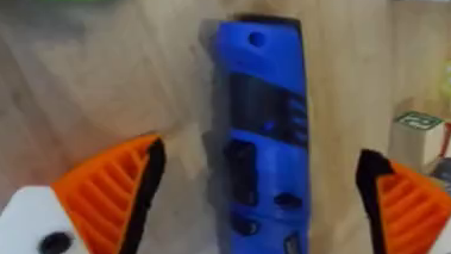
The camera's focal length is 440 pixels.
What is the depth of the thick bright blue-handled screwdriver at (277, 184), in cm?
22.3
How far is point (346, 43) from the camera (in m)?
0.28
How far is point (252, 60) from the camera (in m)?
0.18
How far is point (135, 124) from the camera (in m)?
0.19
